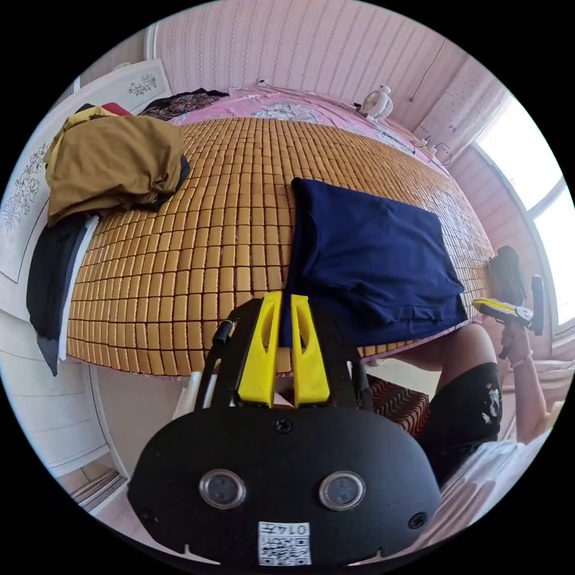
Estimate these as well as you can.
Of the spot at pixel 258,187 and the spot at pixel 232,260, which sits deeper in the scene?
=> The spot at pixel 258,187.
Estimate the camera's range to the spot at pixel 275,158.
=> 38cm.
Camera distance of the spot at pixel 224,180?
=> 33cm.
how about the spot at pixel 395,411, is it farther than 50cm from the camera
=> No.
For this image, is the spot at pixel 425,279 less than 20cm away from the camera?
=> No.
What's the distance to the spot at pixel 218,293 from the camera position?
=> 25cm.
